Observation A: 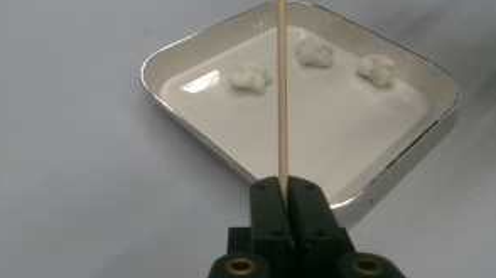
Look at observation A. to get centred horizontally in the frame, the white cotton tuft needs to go left.
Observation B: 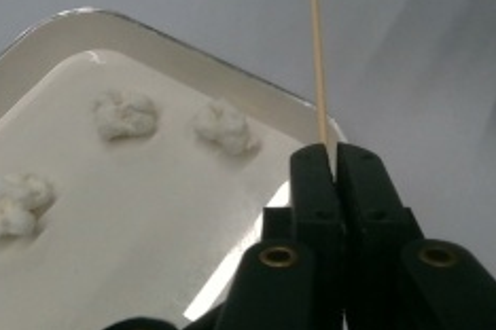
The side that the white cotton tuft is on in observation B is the left.
